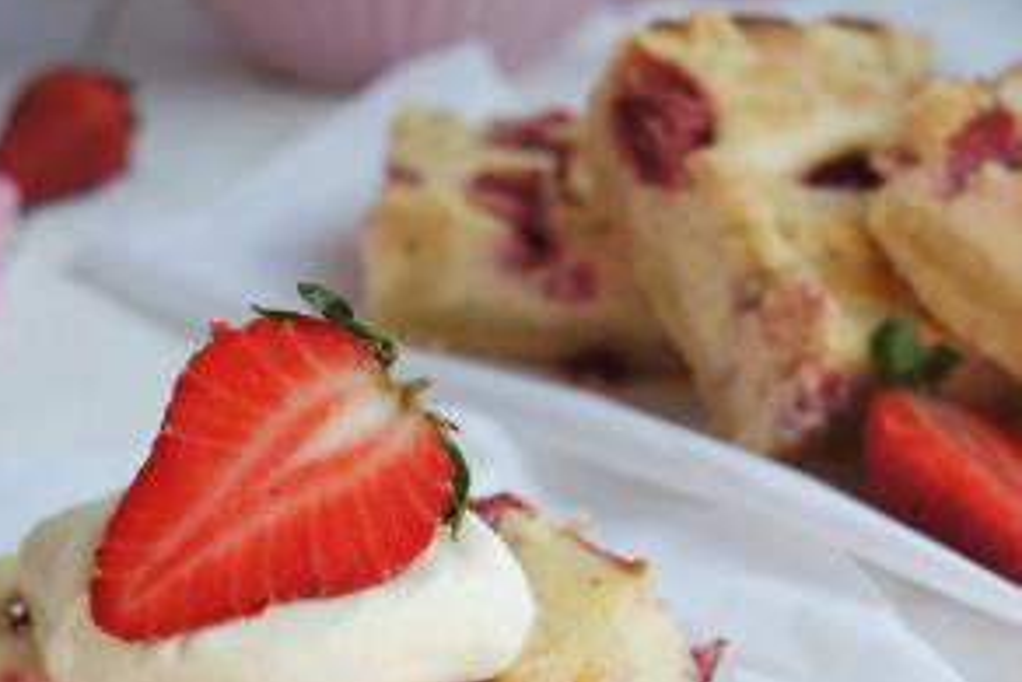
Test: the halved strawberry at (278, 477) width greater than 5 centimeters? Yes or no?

no

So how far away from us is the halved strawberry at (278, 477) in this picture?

Maybe 35.1 centimeters.

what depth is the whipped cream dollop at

That's 34.6 centimeters.

